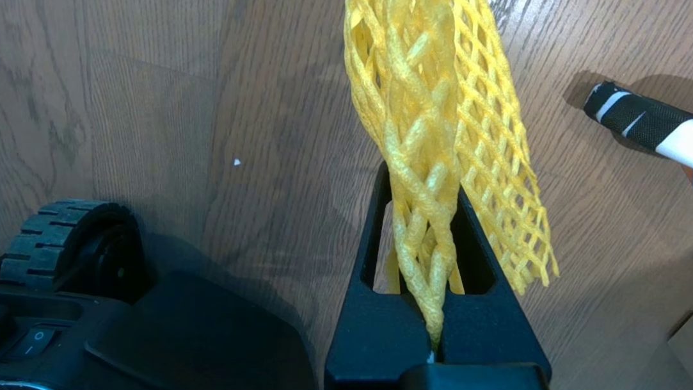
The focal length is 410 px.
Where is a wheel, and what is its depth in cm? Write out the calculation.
Location: (70, 221)
Edge pixels: (40, 209), (74, 261)
Size in the image = √((74 - 40)² + (261 - 209)²) = 62 px
Physical size ≈ 6.3 cm
Distance from the camera = focal length × physical size / size in the image = 410 × 6.3 / 62 = 41.7 cm
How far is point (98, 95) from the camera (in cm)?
42.3
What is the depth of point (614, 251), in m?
0.476
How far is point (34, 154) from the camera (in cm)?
46.0
